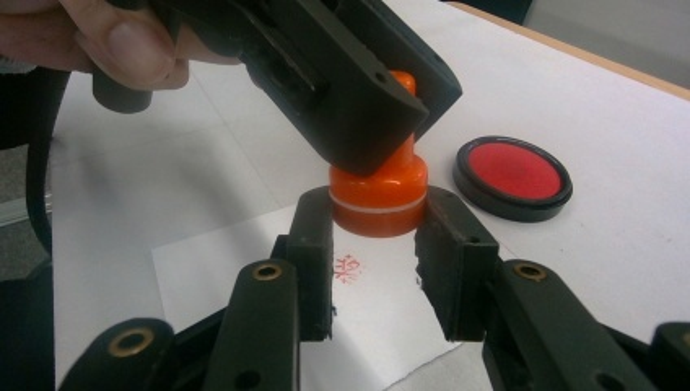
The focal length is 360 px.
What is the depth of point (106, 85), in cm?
14.6
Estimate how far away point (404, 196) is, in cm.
8.5
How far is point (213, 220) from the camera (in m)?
0.187
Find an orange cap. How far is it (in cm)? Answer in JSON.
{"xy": [376, 199], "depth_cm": 8.8}
